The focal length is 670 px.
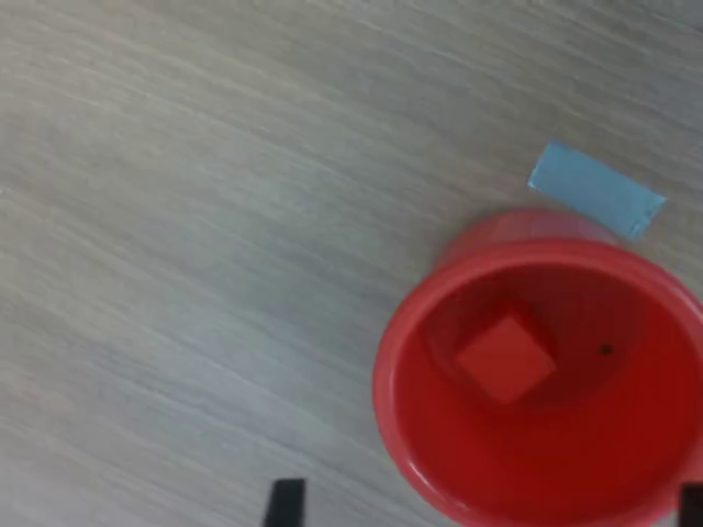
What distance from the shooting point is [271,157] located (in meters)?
0.255

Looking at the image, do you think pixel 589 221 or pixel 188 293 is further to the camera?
pixel 188 293

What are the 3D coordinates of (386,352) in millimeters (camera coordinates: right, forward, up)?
(10, 192, -25)

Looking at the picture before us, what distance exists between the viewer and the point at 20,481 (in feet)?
1.091

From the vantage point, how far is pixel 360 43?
0.235 m

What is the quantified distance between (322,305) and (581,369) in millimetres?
101

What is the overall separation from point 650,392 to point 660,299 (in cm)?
6.1

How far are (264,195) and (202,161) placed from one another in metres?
0.027

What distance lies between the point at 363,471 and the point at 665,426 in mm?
131

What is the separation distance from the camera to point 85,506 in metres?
0.330

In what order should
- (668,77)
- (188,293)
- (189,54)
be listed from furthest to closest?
(188,293) → (189,54) → (668,77)

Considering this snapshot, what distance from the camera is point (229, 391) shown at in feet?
0.959

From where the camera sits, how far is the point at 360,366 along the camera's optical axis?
27.6cm

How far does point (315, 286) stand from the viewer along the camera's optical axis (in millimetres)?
268

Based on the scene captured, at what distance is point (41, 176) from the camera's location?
0.276 meters

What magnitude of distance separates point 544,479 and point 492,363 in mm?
40

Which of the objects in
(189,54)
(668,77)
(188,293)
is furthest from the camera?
(188,293)

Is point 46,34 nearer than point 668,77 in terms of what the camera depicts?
No

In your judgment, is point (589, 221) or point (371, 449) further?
point (371, 449)

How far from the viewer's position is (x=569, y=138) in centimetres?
23.2

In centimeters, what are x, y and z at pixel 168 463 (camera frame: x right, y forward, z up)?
(-8.4, 31.1, -9.1)

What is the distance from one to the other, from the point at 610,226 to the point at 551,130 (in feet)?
0.133

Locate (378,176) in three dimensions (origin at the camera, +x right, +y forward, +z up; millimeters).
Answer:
(10, 249, 33)
